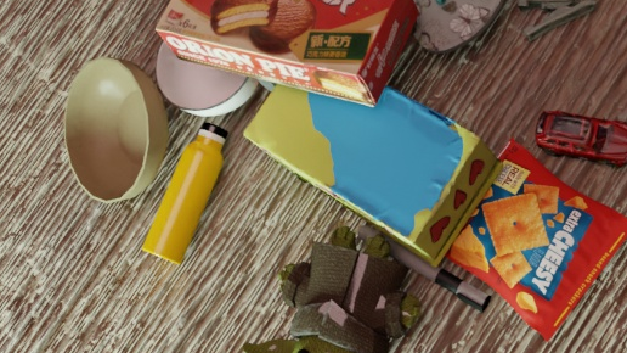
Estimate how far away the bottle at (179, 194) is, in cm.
114.6
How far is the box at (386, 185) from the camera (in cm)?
106.4
